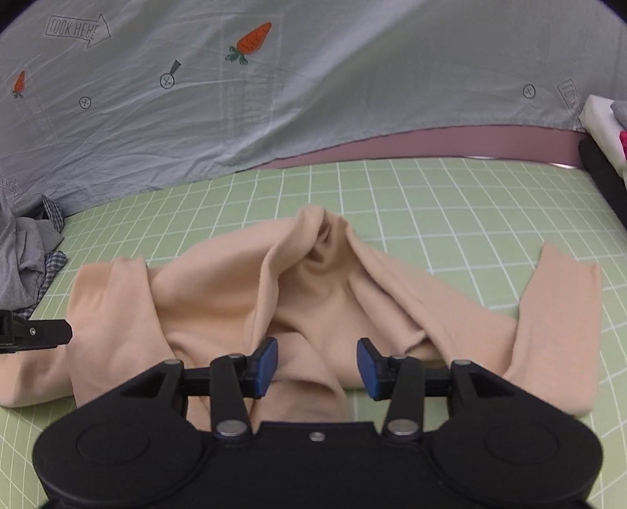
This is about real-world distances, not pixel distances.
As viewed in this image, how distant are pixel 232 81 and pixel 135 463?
1.347ft

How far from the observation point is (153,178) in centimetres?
41.5

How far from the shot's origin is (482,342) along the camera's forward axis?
0.159 m

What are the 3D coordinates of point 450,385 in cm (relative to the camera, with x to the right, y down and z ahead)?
(4.1, 3.5, 8.0)

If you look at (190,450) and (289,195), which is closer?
(190,450)

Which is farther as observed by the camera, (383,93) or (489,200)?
(383,93)

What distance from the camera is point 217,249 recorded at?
0.182 m

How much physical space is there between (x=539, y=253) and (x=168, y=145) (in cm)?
52.6

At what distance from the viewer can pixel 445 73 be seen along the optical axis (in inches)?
12.41

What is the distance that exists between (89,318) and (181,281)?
87mm

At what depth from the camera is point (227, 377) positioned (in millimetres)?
78

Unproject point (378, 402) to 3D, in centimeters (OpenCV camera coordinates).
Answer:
(3.6, 8.0, 16.4)

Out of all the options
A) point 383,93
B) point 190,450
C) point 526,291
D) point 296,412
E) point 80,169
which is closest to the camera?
point 190,450

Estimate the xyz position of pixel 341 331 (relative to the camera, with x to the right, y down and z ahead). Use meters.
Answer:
(0.013, 0.036, 0.177)

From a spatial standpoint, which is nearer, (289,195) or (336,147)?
(289,195)

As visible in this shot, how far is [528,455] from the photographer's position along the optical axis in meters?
0.038

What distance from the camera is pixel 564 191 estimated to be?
1.028ft

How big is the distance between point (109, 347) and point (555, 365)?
0.327 meters

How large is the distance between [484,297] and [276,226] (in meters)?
0.179

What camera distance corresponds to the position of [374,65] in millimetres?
308

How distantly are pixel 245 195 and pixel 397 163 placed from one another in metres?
0.211

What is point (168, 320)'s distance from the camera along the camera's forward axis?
0.582ft

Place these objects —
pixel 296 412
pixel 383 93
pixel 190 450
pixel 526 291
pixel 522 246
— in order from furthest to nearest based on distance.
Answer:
pixel 383 93
pixel 522 246
pixel 526 291
pixel 296 412
pixel 190 450
